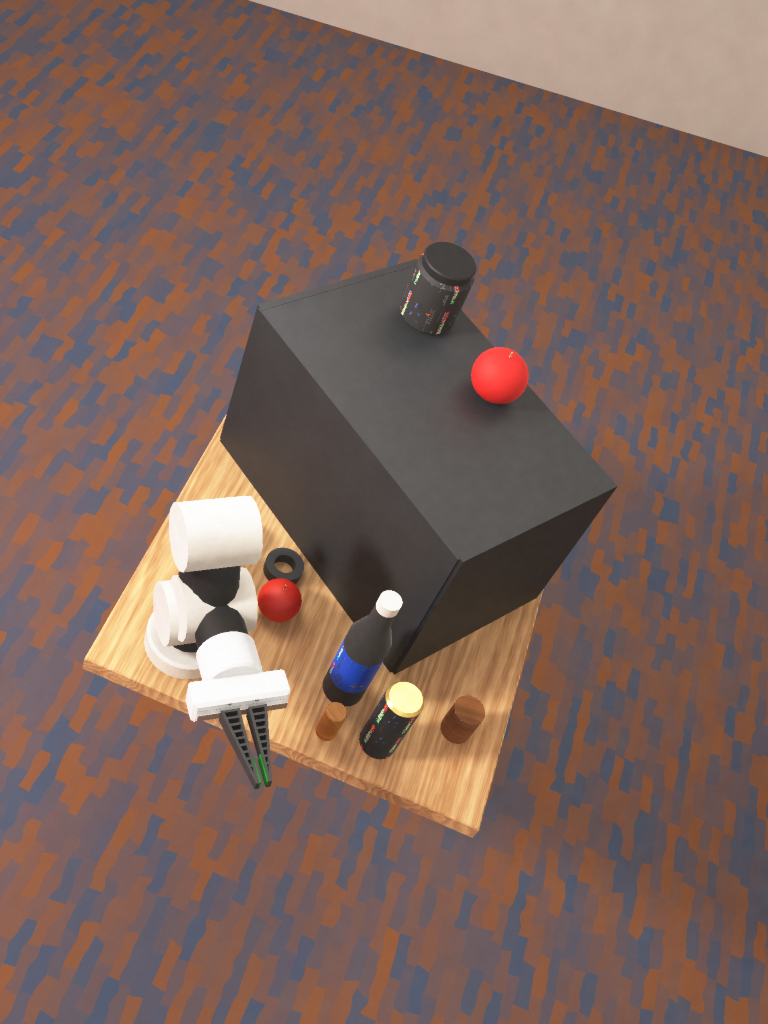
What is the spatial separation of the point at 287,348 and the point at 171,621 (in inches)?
15.93

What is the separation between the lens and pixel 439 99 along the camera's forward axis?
13.140ft

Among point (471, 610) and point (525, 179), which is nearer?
point (471, 610)

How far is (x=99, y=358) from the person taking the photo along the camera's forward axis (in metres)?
2.873

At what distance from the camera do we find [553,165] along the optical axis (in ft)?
13.016

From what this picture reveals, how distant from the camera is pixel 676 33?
159.78 inches

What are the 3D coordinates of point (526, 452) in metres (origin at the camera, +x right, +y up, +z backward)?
(0.196, 0.082, -1.617)

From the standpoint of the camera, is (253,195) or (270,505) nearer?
(270,505)

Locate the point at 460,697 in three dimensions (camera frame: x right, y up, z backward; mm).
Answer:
(106, -257, -1627)

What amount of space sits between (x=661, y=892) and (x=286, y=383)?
1.453 meters

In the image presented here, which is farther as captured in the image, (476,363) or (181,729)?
(181,729)

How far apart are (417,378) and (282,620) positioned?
389 millimetres

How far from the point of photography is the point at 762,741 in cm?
276.5

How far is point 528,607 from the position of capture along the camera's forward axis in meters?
1.835

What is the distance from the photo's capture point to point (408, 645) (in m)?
1.633

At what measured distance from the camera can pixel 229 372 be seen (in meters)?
2.971

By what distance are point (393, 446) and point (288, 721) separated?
0.399 meters
